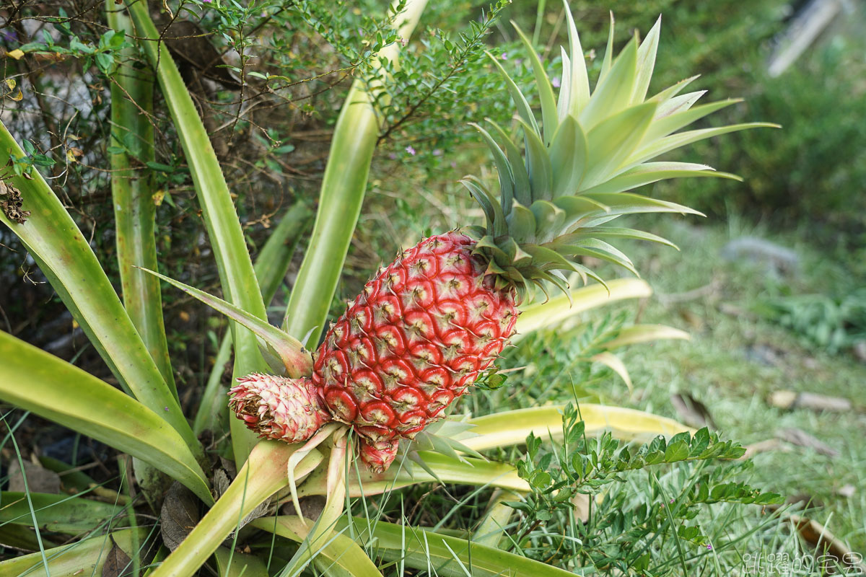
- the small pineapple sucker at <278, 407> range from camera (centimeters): 41.7
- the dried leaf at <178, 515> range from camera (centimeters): 46.3
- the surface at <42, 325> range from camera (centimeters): 63.9
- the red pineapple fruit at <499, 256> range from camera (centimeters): 43.4
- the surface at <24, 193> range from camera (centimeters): 41.8
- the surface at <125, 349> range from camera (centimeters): 45.3
